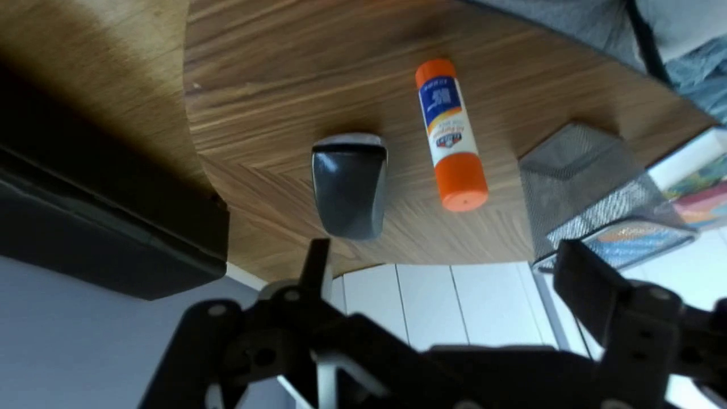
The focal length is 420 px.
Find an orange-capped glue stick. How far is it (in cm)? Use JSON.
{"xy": [455, 157], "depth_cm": 24.7}
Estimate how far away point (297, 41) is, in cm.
25.8
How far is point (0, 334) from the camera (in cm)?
151.0
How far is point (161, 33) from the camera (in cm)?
120.2
